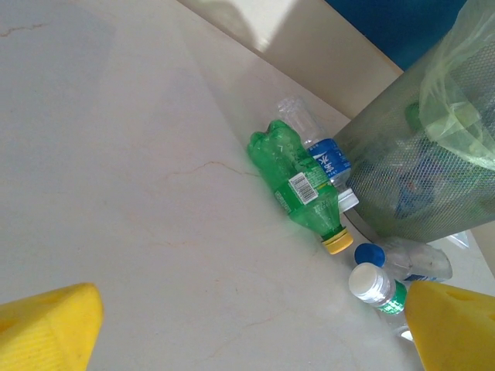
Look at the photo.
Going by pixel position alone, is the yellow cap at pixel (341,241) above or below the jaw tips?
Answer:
In the image, the yellow cap at pixel (341,241) is above the jaw tips.
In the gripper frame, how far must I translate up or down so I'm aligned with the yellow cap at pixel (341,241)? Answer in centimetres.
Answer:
Move the gripper 12.1 centimeters down.
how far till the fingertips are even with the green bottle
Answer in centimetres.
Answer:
Roughly 22.0 centimeters.
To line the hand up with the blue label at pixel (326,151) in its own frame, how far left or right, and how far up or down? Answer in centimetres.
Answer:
The gripper should go 9.1 centimeters to the right and 5.1 centimeters down.
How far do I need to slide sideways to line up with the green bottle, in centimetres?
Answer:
Something like 4.9 centimeters to the right.
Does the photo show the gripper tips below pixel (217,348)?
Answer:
No.
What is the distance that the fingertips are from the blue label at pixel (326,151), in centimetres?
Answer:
I'd put it at 30.1 centimeters.
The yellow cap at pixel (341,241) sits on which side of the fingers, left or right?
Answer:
Right.
